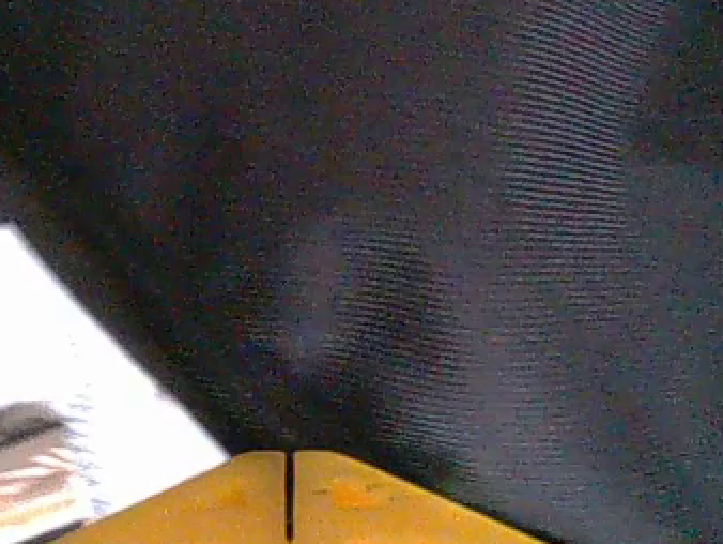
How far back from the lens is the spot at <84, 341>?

22 centimeters from the camera.

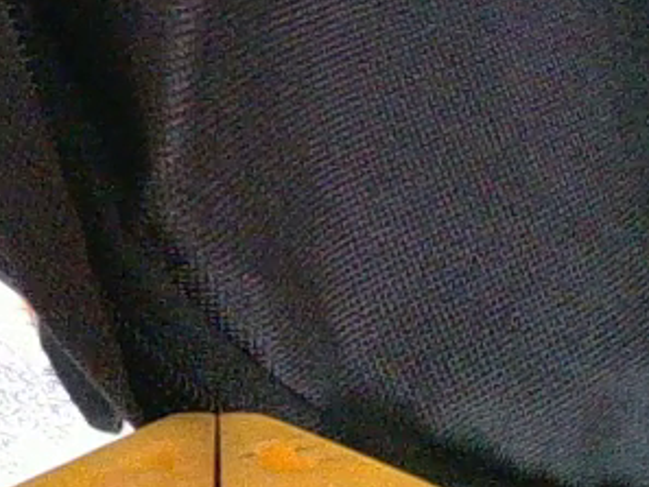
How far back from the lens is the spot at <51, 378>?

23 centimeters from the camera.

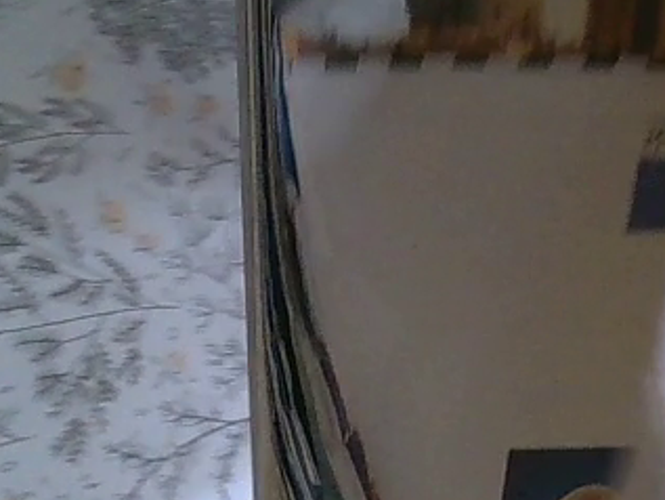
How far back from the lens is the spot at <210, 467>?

35 centimeters from the camera.

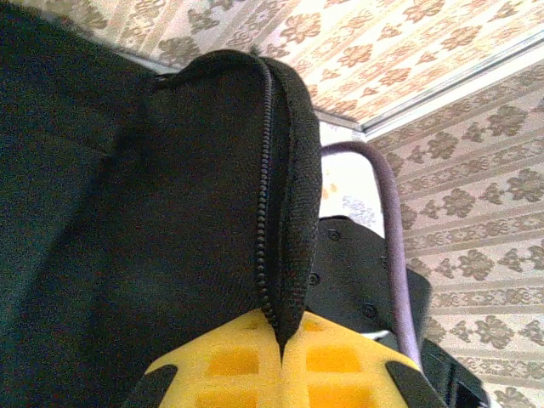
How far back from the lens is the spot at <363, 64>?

63 centimeters from the camera.

